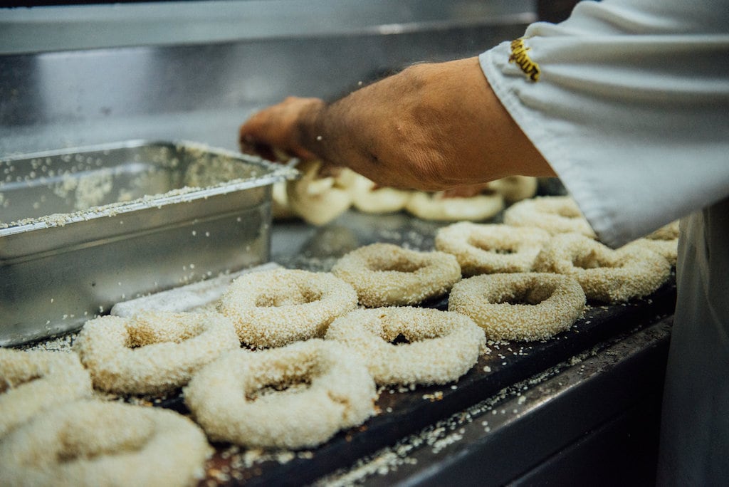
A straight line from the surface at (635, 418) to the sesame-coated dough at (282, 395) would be 10.8 inches long.
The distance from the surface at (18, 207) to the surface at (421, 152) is 14.6 inches.
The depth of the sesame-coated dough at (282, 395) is 21.1 inches.
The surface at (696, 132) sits 19.6 inches from the camera.
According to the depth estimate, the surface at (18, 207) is 29.6 inches from the camera.
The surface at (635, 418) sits 25.4 inches from the camera.
